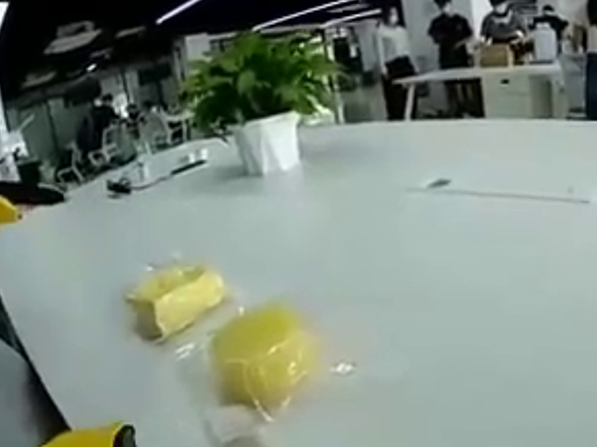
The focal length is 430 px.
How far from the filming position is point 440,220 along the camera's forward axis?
1.761 feet

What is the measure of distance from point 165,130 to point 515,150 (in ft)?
18.542

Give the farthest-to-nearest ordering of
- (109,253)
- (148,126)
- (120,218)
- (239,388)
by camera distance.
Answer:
(148,126), (120,218), (109,253), (239,388)

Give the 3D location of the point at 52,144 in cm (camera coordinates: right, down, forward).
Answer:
(-333.3, -104.6, 504.0)

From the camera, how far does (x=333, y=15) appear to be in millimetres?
5453

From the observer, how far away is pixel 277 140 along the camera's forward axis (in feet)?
3.131

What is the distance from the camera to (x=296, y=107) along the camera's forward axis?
0.915 metres

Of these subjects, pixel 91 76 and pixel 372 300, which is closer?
pixel 372 300

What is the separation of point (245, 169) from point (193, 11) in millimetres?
5755

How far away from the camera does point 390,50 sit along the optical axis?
14.095 ft

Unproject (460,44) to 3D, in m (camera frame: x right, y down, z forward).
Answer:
(1.691, -2.011, 4.232)

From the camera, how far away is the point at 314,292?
0.435 m

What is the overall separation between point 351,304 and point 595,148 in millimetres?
653

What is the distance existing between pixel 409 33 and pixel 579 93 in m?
2.962

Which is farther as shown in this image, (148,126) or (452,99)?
(148,126)

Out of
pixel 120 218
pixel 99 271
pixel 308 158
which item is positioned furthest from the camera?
pixel 308 158

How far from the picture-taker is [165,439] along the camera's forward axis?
27.8 centimetres

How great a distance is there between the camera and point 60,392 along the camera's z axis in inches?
14.13

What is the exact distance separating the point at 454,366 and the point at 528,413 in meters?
0.070

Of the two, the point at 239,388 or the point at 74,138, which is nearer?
the point at 239,388

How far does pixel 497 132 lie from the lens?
3.147 feet

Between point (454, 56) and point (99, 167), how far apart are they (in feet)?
15.244

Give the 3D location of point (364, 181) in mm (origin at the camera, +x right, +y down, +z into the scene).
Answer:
(118, -77, 776)
